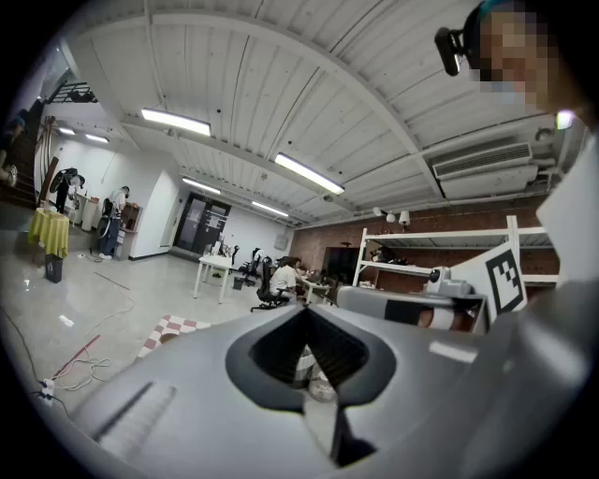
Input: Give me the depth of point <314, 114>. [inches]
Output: 53.6 inches
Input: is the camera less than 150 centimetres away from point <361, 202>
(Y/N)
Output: N
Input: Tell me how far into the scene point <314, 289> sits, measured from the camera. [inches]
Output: 154.4 inches
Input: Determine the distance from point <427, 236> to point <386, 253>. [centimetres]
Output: 66.4 centimetres
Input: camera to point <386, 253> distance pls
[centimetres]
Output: 194.4 centimetres
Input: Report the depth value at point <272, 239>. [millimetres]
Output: 5426 millimetres
